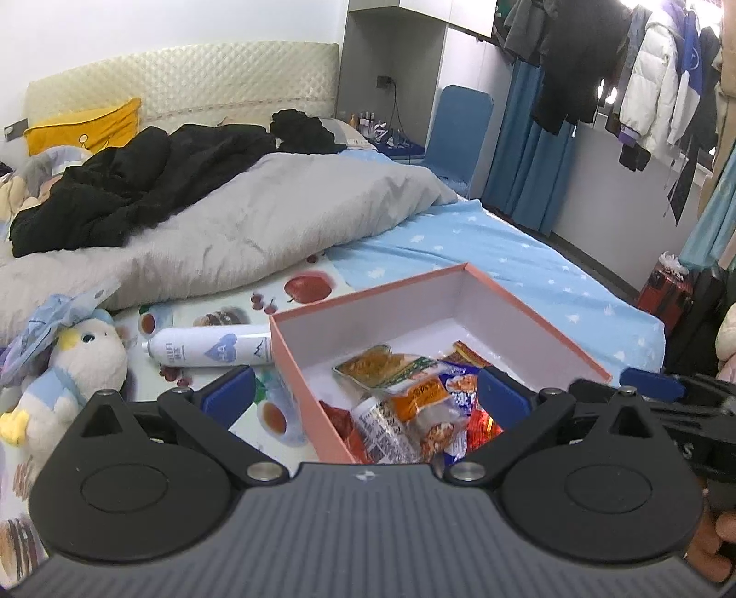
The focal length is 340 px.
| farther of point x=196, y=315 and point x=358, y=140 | point x=358, y=140 |
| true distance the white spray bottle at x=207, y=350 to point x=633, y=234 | 2376 mm |
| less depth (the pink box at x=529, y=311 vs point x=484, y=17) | the pink box at x=529, y=311 |
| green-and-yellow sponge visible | no |
